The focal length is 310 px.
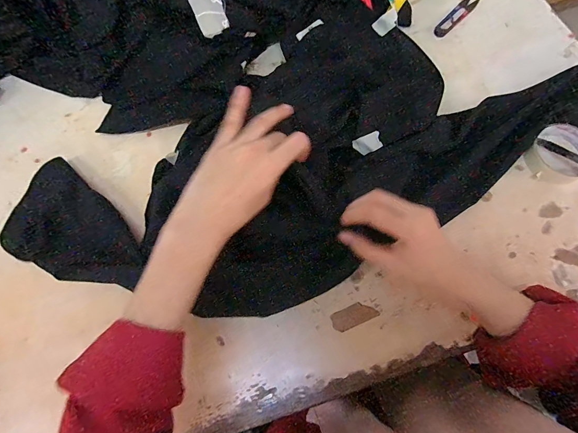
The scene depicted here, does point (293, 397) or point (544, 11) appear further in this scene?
point (544, 11)

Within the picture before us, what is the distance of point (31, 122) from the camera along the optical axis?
0.501 m

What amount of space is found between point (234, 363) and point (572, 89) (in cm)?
59.6

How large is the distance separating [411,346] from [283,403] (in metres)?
0.161

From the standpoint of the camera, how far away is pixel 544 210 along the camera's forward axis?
1.324ft

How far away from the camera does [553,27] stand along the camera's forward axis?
495mm

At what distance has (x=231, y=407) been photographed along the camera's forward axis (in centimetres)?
36.5

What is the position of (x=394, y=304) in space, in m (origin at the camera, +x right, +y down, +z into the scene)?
(0.129, 0.108, 0.380)

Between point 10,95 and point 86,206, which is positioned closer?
point 86,206

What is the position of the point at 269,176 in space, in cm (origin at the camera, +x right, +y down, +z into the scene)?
(-1.7, -3.6, 28.6)

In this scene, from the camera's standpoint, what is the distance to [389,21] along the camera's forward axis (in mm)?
475

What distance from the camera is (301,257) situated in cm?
40.5

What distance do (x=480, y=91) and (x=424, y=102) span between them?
104 millimetres

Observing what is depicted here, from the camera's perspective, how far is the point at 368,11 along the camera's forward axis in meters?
0.476

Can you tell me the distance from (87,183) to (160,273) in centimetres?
28.4

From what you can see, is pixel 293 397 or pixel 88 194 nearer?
pixel 293 397

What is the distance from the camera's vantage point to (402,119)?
437 mm

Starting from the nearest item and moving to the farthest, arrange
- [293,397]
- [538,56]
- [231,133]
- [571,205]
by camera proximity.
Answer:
[231,133], [293,397], [571,205], [538,56]

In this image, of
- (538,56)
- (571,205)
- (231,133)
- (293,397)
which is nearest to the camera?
(231,133)

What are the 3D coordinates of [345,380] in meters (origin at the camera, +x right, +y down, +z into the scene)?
(0.065, 0.189, 0.363)

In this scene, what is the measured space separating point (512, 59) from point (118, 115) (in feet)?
2.057

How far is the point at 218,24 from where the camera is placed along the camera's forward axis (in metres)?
0.439

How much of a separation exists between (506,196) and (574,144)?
120 millimetres
